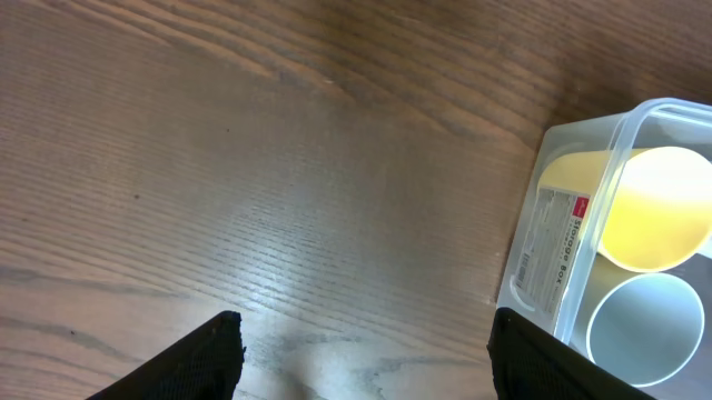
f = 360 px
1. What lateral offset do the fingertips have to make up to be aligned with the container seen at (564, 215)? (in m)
0.132 m right
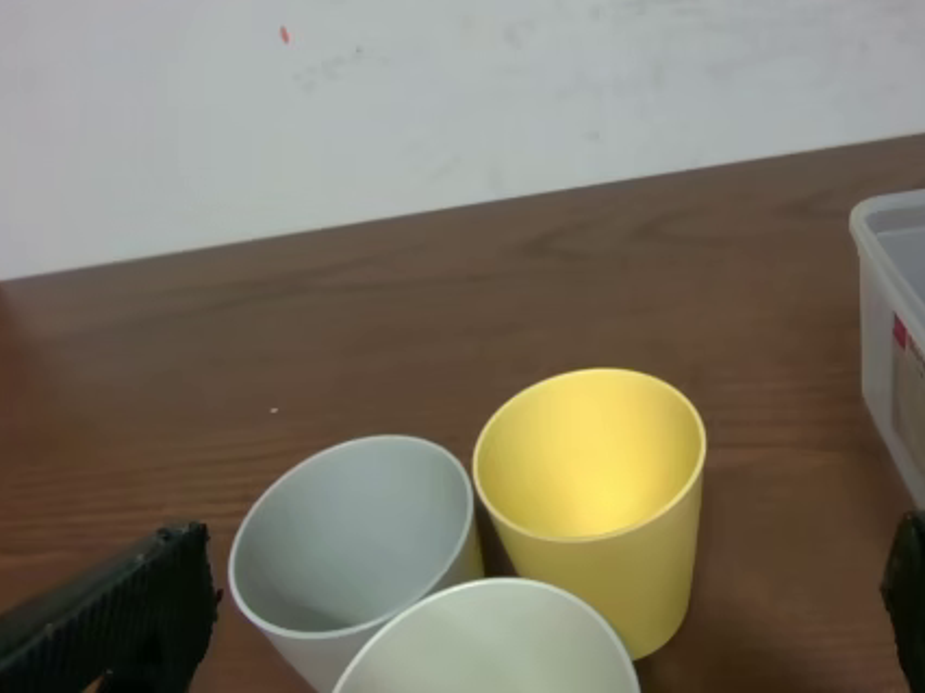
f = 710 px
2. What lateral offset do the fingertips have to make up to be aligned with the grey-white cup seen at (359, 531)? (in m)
0.066 m left
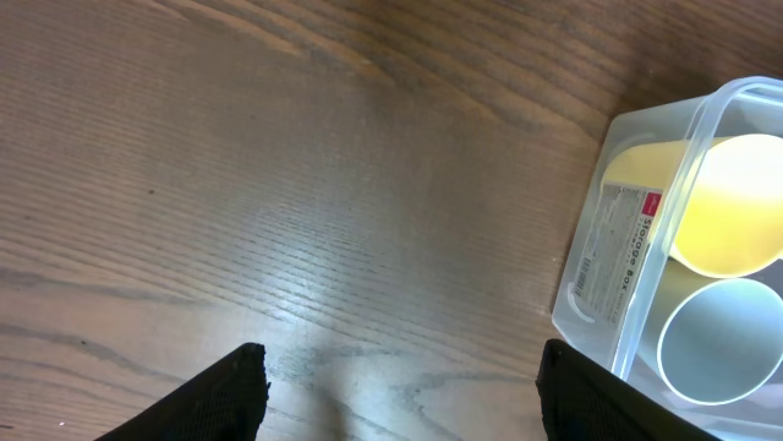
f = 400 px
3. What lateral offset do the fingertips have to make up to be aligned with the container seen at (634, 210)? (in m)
0.135 m right
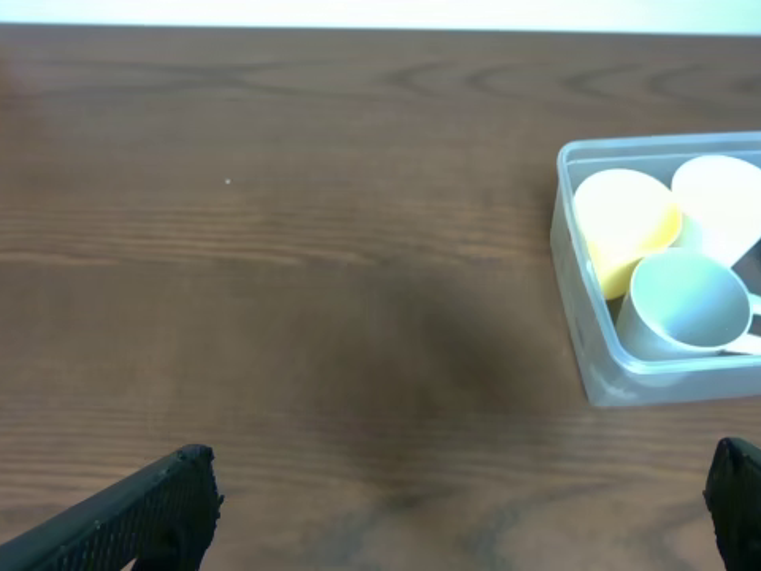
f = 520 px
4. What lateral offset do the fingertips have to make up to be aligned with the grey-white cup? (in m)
0.166 m right
